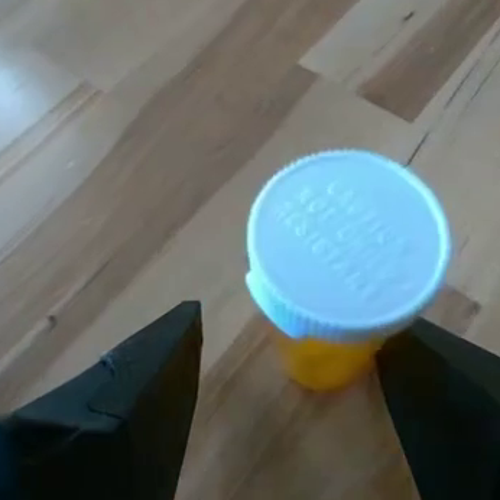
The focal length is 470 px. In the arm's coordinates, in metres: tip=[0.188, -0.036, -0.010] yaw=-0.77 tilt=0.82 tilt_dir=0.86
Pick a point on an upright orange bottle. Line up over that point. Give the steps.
Upright orange bottle: at (337, 305)
Spot straight below the gripper: (296, 325)
Gap right in the image ≈ 0.005 m
Gap up in the image ≈ -0.014 m, ignoring height (the point only appears above the landing spot because of the viewpoint)
Image right, in the arm's axes = (cos(yaw), sin(yaw)) = (cos(-0.77), sin(-0.77)) = (0.718, -0.696)
Image up, in the arm's axes = (-sin(yaw), cos(yaw)) = (0.696, 0.718)
Move = gap right · image right + gap up · image up = 0.005 · (0.718, -0.696) + (-0.014) · (0.696, 0.718) = (-0.006, -0.014) m
Goal = tip + move = (0.188, -0.036) + (-0.006, -0.014) = (0.182, -0.050) m
Length of the move = √((-0.006)² + (-0.014)²) = 0.015 m
Lined up already (within 0.02 m)? 0.015 < 0.02, so yes
